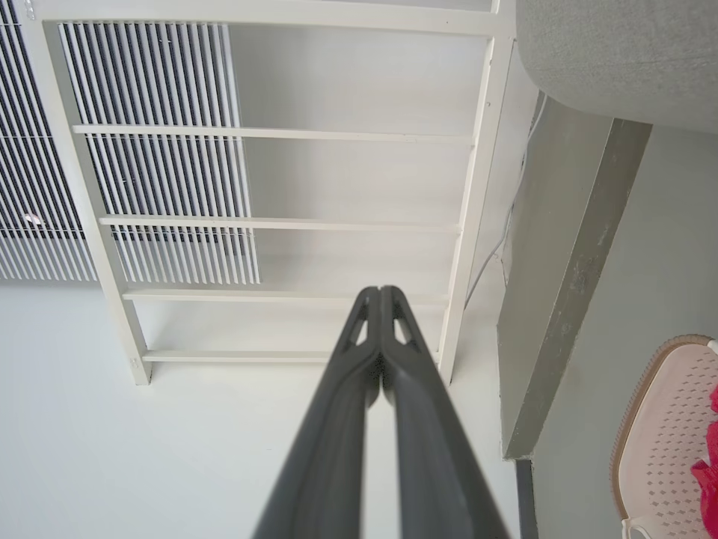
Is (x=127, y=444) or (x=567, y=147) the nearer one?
(x=567, y=147)

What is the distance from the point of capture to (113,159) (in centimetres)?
79.4

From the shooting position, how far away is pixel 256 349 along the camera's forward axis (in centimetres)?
103.5

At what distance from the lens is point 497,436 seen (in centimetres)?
98.9

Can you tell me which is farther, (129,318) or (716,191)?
(129,318)

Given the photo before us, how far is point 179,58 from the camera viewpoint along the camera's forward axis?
27.91 inches

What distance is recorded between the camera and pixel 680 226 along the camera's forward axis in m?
0.52

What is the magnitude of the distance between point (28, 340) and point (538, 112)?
1501 mm

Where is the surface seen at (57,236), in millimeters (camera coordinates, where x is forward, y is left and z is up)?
(1033, 848, 94)

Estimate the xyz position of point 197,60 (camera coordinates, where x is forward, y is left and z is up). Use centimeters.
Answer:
(71.3, 31.6, 41.0)

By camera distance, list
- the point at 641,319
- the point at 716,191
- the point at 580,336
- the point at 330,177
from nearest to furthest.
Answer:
the point at 716,191, the point at 641,319, the point at 580,336, the point at 330,177

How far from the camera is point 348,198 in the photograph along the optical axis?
1036mm

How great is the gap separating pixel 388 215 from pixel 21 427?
3.806 feet

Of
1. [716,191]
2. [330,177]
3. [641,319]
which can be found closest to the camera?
[716,191]

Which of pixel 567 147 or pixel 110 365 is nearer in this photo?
pixel 567 147

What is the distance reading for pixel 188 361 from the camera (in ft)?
3.29

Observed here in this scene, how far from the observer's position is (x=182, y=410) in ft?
3.25

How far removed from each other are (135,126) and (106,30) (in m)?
0.18

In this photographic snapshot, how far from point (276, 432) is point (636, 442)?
810 millimetres

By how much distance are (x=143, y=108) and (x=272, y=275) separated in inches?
20.57

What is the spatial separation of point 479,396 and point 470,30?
88.2cm

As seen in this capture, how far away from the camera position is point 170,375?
101.7 cm

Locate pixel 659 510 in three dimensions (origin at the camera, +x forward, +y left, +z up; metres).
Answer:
(0.437, -0.383, -0.308)
